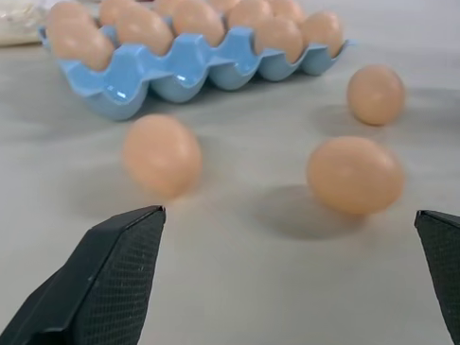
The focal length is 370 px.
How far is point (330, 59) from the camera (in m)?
0.313
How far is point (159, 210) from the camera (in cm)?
10.2
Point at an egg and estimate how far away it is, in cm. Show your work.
Position in the image: (354, 176)
Opposite edges: (307, 176), (403, 176)
Span in pixels = 403 − 307 = 96 px
Actual span ≈ 4.9 cm
Depth = focal length × actual span / span in pixels = 370 × 4.9 / 96 = 18.9 cm
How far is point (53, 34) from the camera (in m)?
0.255
